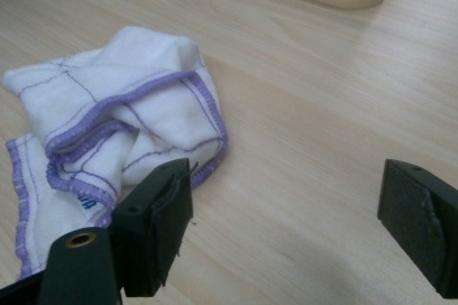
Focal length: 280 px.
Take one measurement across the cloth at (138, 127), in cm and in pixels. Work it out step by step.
Real size ≈ 12.8 cm
Opposite edges: (13, 175), (216, 99)
Size in the image = √((216 - 13)² + (175 - 99)²) = 217 px
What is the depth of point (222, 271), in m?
0.137
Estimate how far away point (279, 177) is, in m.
0.162
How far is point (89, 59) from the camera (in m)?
0.178
